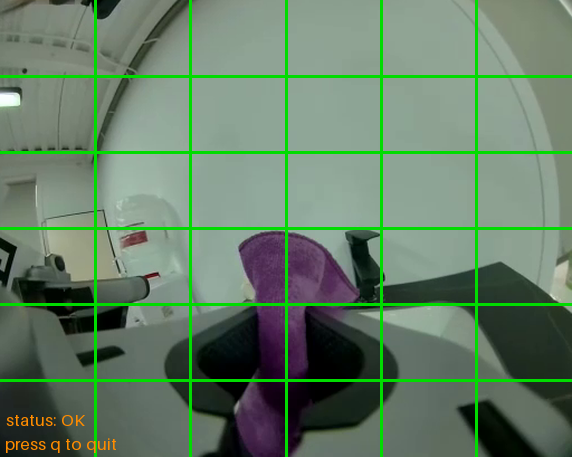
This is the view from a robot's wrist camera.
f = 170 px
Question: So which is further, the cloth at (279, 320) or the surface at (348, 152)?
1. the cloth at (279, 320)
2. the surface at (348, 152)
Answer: 2

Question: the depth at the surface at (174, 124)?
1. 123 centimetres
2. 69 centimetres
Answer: 2

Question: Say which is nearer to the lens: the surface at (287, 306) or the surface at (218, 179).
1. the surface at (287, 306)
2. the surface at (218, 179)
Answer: 1

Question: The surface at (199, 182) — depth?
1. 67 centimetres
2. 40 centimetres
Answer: 1

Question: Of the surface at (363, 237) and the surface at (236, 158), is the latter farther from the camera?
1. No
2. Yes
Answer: 2

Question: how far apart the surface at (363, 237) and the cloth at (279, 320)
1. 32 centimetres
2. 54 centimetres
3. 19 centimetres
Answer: 1

